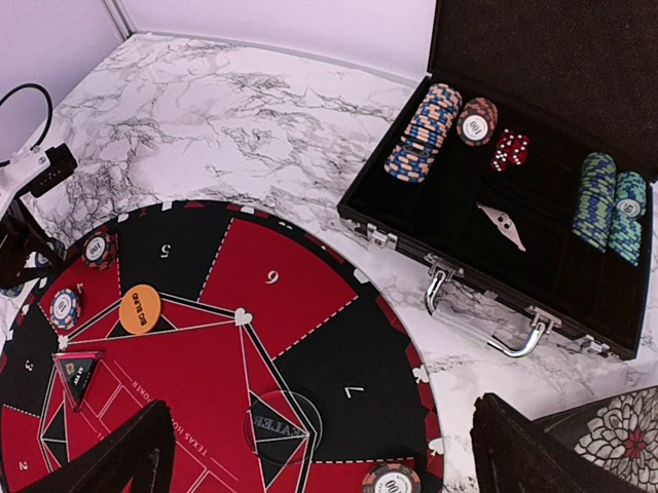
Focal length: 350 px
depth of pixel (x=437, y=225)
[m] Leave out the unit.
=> 0.292
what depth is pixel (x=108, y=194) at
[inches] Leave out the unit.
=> 14.9
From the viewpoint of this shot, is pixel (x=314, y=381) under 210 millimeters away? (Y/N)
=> N
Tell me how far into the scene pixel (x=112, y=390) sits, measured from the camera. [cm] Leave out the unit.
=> 27.2
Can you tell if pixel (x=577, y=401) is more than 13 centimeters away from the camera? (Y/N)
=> Y
